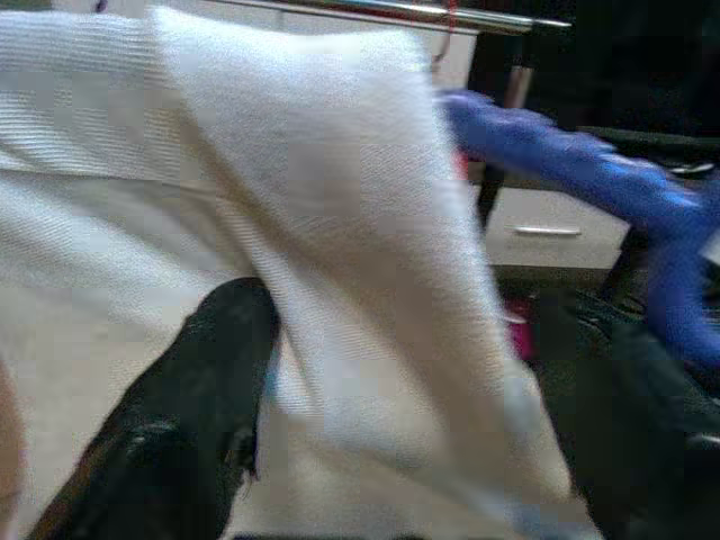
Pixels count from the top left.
The spot at pixel 403,64 lies at roughly 6.7 centimetres from the camera.
Along the camera's viewing axis, the spot at pixel 295,95 is 6.8 centimetres out.
The spot at pixel 207,146 appears at a camera distance of 7.7 centimetres.
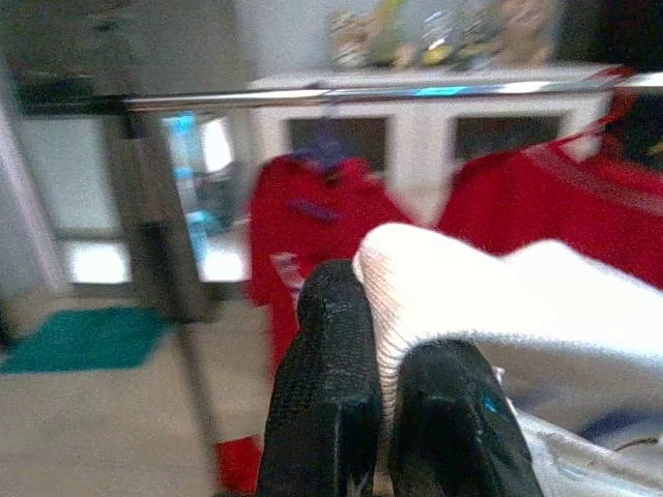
The spot at pixel 375,330 lies at roughly 6.8 centimetres from the camera.
Along the camera's viewing axis, the spot at pixel 459,340 is 6.5 centimetres out.
The spot at pixel 574,327 appears at a camera distance of 7.2 centimetres.
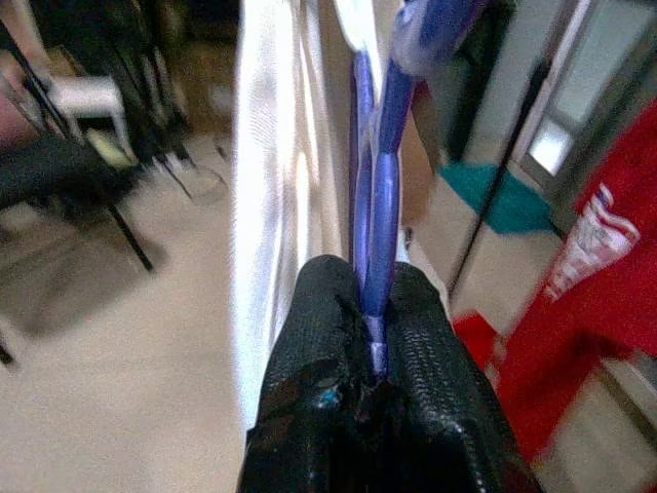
The spot at pixel 286,227 lies at roughly 11.3 centimetres from the camera.
Along the camera's viewing axis, the spot at pixel 262,167 is 11.5 centimetres out.
The spot at pixel 272,147 appears at a camera distance of 11.6 centimetres.
